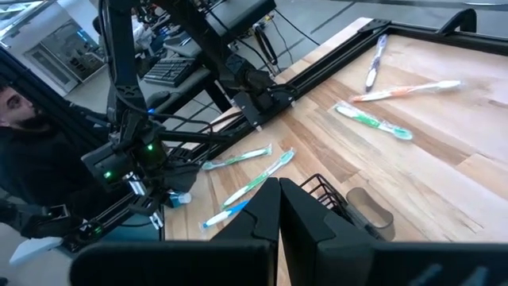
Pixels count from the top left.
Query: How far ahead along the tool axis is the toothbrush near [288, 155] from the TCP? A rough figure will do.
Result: 40 centimeters
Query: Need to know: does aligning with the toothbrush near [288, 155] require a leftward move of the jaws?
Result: No
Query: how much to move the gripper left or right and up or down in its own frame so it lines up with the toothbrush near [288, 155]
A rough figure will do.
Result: 6 centimeters to the right, 15 centimeters down
